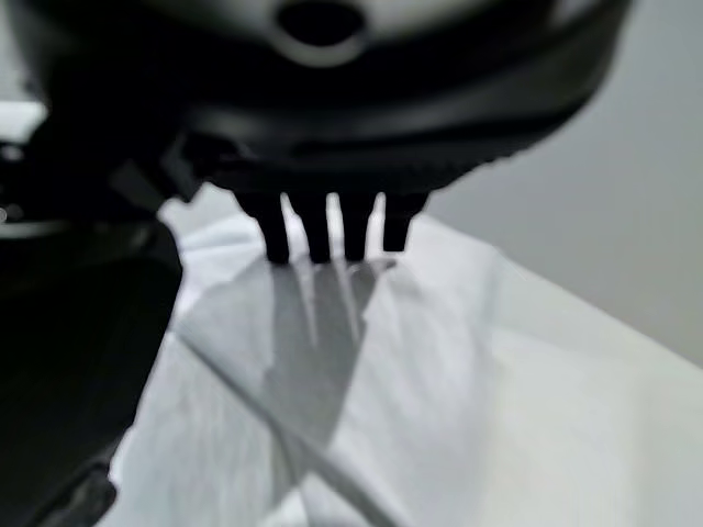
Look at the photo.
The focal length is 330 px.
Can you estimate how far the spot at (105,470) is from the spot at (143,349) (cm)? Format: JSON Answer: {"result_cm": 2.8}
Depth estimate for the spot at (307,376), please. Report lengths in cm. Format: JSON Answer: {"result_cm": 16.6}
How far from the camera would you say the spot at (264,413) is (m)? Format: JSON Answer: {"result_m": 0.153}
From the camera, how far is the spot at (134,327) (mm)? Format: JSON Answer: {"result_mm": 66}
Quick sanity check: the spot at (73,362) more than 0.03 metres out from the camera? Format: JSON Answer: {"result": true}
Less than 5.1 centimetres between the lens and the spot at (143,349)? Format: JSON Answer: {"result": false}
